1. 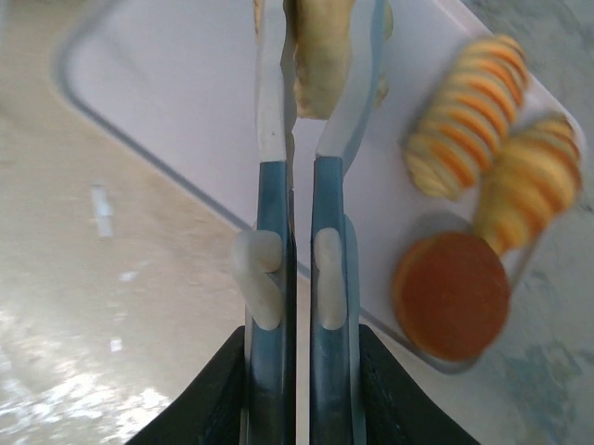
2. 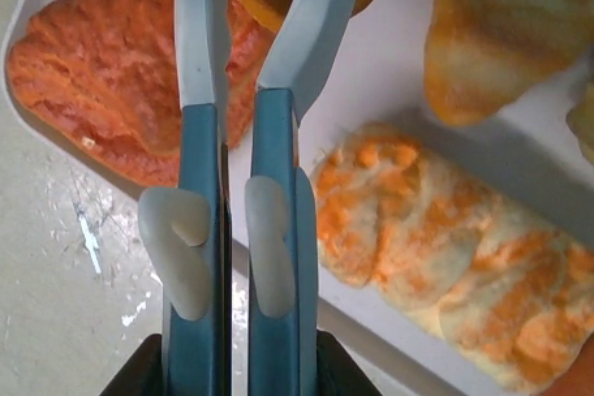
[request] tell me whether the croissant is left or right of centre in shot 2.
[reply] right
